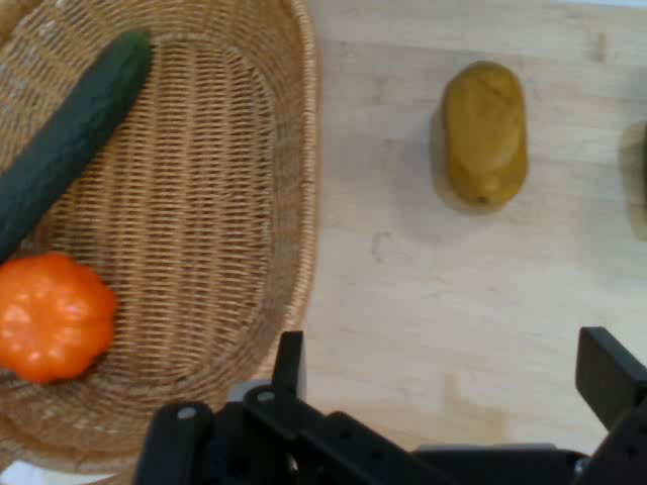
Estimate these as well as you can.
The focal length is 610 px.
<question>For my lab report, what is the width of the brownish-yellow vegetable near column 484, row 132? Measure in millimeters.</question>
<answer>48 millimeters</answer>
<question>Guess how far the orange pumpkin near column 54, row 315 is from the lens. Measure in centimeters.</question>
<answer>38 centimeters</answer>
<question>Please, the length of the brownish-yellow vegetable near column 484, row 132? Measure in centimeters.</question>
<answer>9 centimeters</answer>
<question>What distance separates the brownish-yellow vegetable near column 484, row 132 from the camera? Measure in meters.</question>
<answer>0.36 meters</answer>
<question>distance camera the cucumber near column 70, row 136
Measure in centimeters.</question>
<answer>41 centimeters</answer>
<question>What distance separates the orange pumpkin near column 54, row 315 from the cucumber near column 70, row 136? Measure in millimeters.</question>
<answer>122 millimeters</answer>
